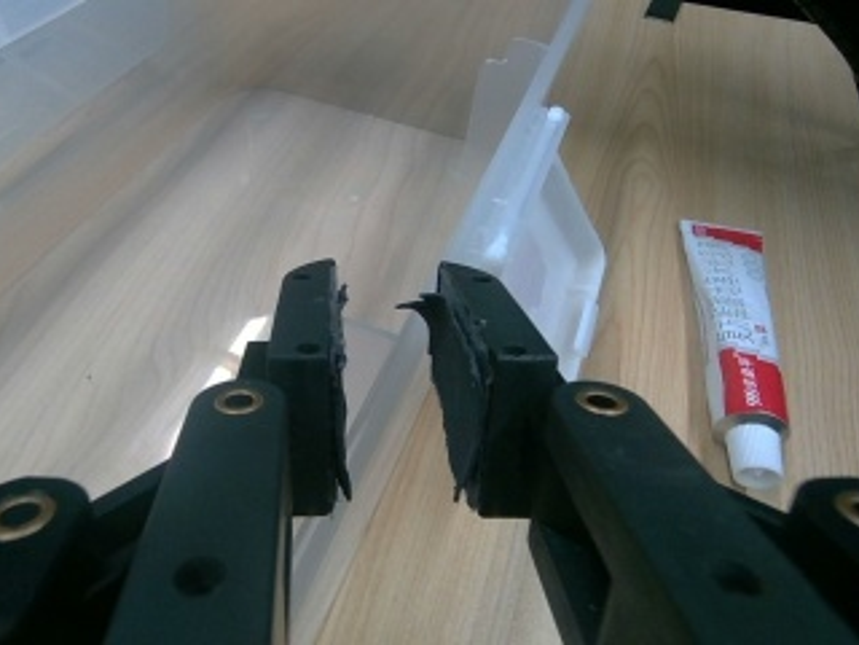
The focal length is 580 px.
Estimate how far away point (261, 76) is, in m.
0.355
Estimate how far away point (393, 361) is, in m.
0.225
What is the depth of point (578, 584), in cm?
6.9
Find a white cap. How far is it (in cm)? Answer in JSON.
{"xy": [750, 439], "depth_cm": 18.8}
